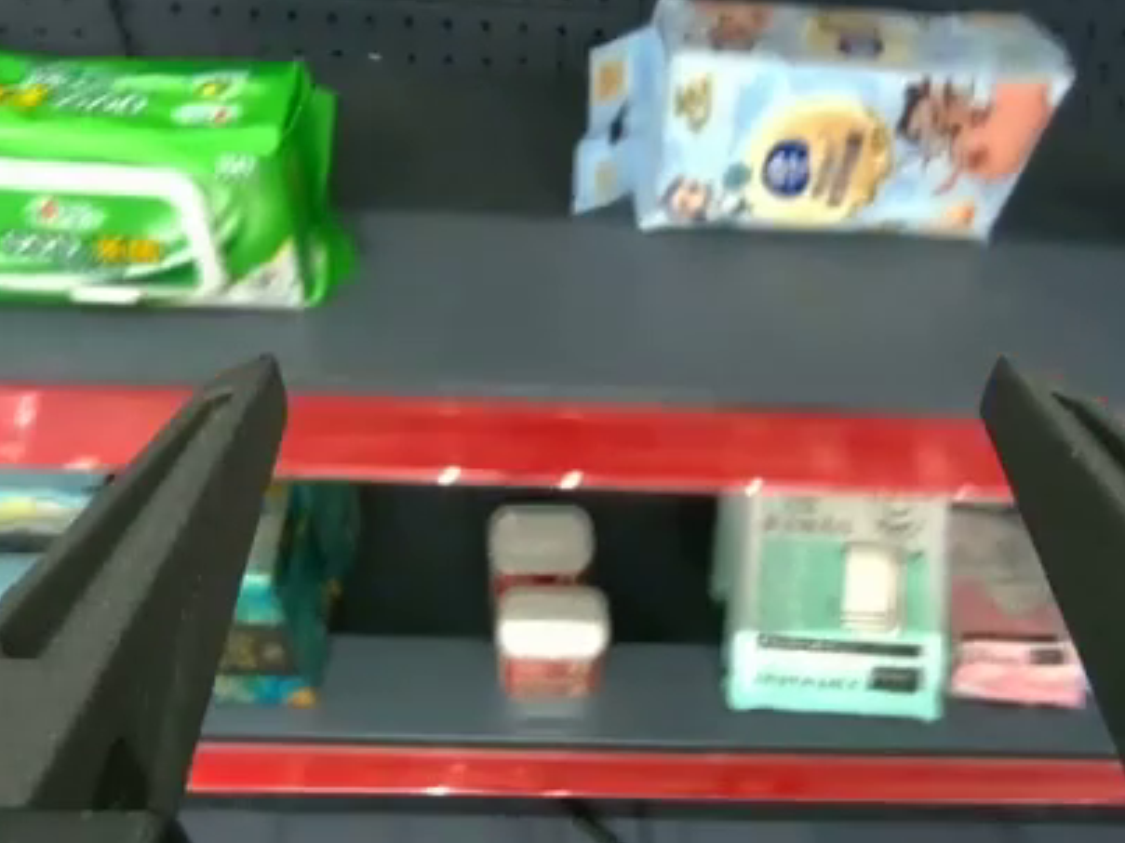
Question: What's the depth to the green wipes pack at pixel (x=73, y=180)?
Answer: ~381 millimeters

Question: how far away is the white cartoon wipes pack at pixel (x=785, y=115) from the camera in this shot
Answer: ~458 millimeters

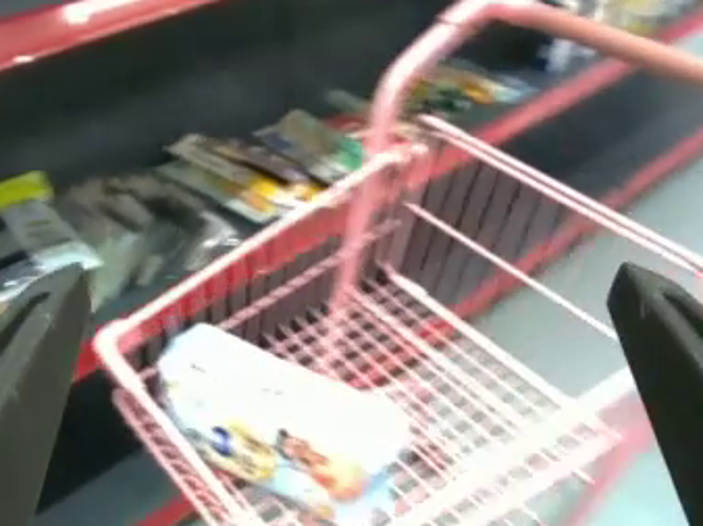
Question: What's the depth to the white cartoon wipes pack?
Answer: ~545 millimeters

